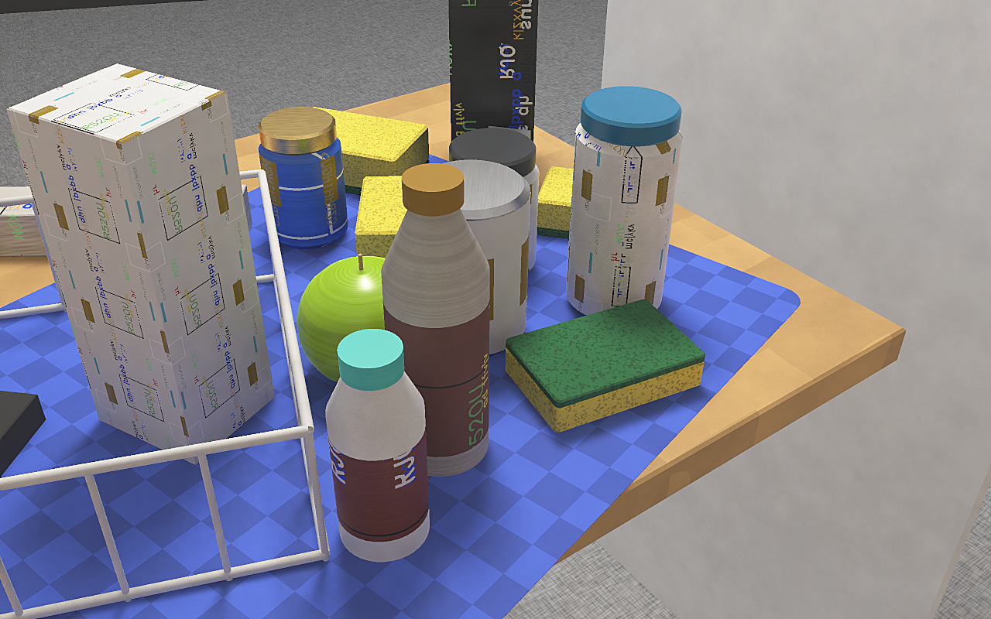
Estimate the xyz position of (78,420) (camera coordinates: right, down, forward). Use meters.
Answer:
(-0.248, 0.066, 0.578)

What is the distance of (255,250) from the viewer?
738 mm

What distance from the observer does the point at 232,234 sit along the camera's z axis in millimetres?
518

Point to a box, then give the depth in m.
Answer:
(150, 251), 0.469 m

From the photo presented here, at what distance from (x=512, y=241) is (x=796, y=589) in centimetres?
80.3

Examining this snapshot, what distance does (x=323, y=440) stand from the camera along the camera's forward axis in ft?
1.856

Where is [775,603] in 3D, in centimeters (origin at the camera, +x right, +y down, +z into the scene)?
(35.6, 37.4, 123.6)

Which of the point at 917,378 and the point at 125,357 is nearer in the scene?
the point at 125,357

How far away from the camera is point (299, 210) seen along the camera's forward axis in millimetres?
714

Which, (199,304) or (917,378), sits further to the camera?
(917,378)

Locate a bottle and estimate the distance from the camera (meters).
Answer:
(378,449), 0.449 meters

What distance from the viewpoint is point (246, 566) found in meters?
0.482

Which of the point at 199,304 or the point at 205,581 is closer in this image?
the point at 205,581

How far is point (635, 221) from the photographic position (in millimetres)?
612

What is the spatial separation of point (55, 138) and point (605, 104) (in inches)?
12.39

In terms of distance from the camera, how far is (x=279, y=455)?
55.5cm

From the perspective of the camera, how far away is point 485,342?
1.671ft

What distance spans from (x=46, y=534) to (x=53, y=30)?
3461mm

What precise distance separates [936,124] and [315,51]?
9.162 ft
